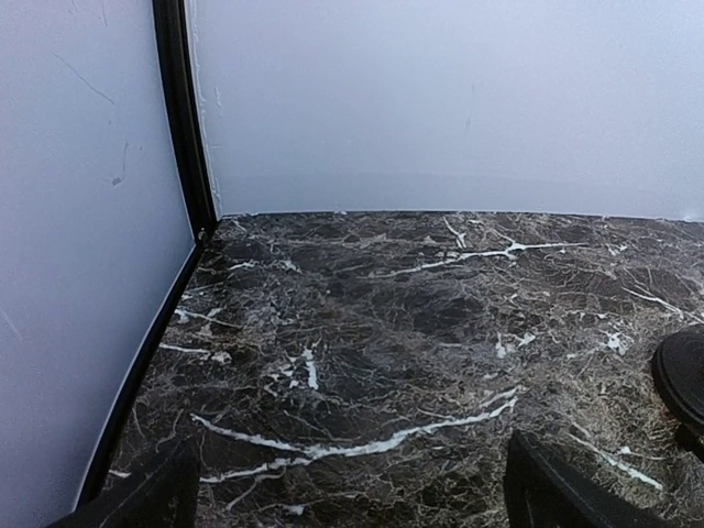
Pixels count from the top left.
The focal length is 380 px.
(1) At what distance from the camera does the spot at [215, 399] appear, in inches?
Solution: The distance between the lens and the spot at [215, 399] is 9.6 inches.
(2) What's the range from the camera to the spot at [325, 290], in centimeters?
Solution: The spot at [325, 290] lies at roughly 34.4 centimeters from the camera.
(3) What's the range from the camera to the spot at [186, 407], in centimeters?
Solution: Seen from the camera, the spot at [186, 407] lies at a depth of 23.8 centimeters.
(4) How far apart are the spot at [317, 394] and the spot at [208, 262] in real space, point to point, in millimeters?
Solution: The distance of the spot at [317, 394] from the spot at [208, 262] is about 208 millimeters.
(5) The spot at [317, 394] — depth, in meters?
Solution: The spot at [317, 394] lies at roughly 0.250 meters from the camera.
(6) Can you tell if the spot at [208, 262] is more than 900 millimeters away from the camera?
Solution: no
